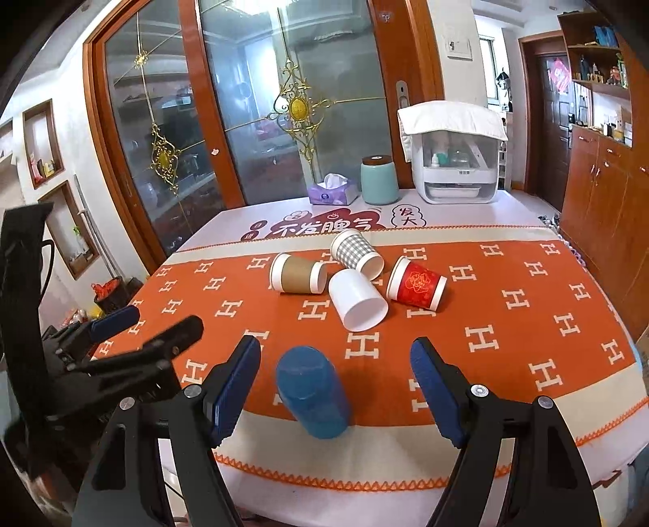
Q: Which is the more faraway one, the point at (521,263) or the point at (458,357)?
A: The point at (521,263)
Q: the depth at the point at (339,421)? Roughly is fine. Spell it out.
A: Nine inches
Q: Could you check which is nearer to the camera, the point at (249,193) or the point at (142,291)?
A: The point at (142,291)
